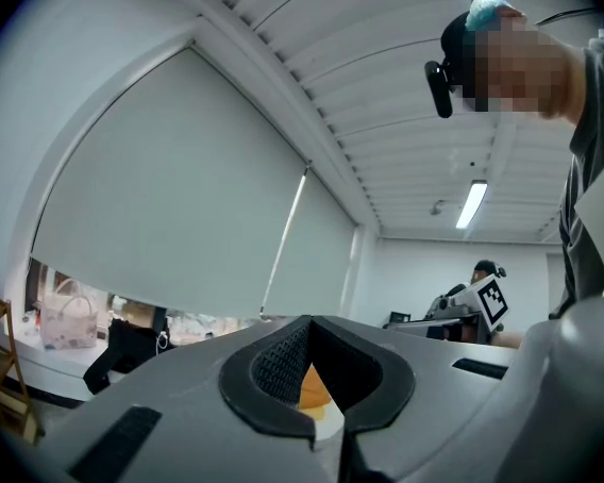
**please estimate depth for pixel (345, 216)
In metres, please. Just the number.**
2.59

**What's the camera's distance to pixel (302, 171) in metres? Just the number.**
1.75

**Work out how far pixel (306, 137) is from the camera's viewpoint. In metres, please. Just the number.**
1.53

